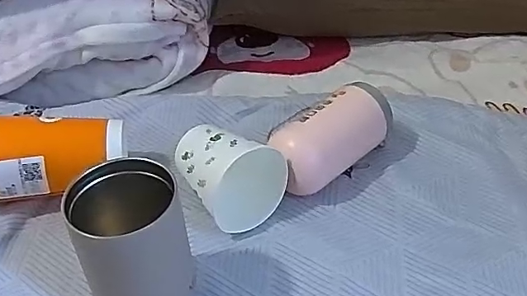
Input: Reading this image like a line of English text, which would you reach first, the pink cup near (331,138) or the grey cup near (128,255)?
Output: the grey cup
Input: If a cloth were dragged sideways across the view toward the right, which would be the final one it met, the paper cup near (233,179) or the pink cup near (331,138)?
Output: the pink cup
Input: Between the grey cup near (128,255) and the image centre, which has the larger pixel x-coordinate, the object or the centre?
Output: the centre
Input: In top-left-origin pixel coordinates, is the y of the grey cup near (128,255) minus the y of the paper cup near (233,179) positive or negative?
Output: positive
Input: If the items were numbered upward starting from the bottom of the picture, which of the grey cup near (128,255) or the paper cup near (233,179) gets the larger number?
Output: the paper cup
